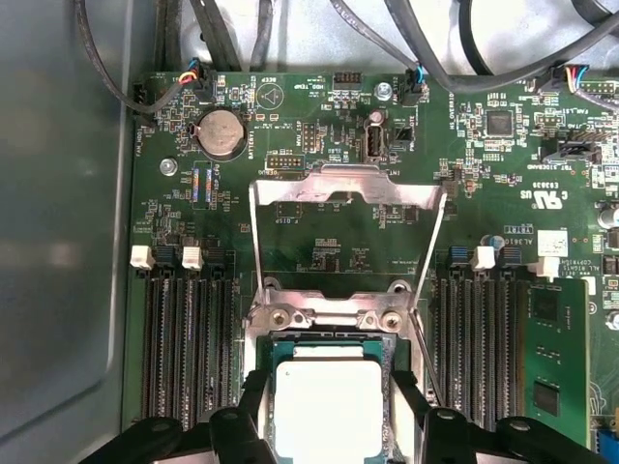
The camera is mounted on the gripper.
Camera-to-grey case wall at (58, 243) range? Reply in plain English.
Roughly 12.6 cm from the viewpoint.
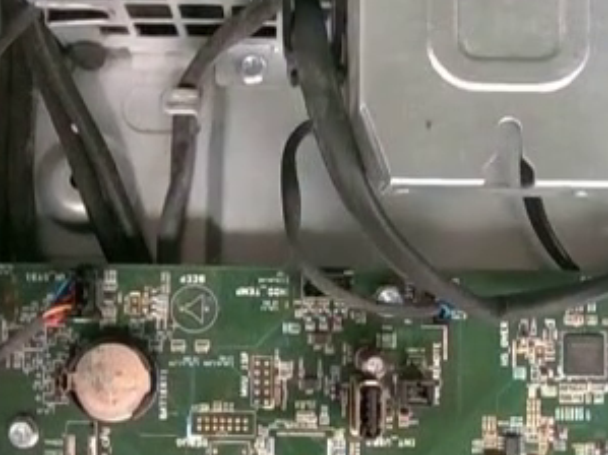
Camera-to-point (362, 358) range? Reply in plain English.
Roughly 20.0 cm from the viewpoint.
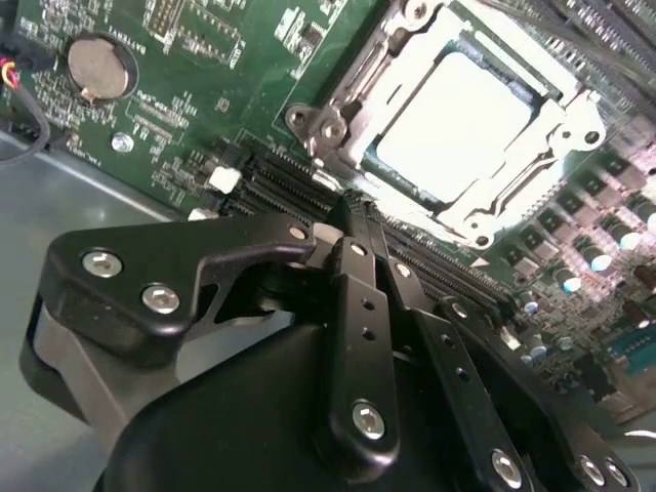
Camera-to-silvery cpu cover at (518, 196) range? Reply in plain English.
Roughly 15.8 cm from the viewpoint.
